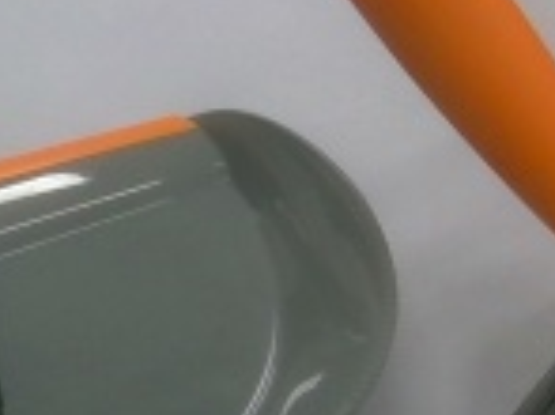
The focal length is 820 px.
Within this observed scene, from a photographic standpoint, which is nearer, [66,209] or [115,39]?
[66,209]

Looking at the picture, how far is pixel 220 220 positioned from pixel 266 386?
0.062 m

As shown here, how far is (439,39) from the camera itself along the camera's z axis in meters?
0.153

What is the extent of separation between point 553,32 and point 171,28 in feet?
0.595

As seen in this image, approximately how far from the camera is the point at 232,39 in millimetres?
340

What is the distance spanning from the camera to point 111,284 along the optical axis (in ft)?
0.709

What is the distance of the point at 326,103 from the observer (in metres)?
0.309

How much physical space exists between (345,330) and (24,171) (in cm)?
10.7

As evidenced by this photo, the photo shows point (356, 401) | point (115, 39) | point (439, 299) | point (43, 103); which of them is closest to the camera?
point (356, 401)

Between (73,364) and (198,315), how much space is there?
1.37 inches

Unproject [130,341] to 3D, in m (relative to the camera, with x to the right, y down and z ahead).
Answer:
(-0.037, 0.033, 0.203)

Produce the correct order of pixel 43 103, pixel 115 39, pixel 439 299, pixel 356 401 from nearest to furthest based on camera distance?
pixel 356 401 < pixel 439 299 < pixel 43 103 < pixel 115 39

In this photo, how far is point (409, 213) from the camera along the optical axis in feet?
0.861

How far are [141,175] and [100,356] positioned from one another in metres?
0.071

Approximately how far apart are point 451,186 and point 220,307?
0.101m

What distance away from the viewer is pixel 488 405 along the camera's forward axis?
20.3 centimetres

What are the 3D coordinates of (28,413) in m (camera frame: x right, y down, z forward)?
(-0.056, 0.046, 0.182)

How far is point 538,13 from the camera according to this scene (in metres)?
0.406

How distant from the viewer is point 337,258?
231mm

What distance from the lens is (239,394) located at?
195 millimetres

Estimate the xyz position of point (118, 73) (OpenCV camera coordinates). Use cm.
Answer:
(-5.9, -4.9, 30.7)

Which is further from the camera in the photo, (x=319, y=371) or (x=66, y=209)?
(x=66, y=209)
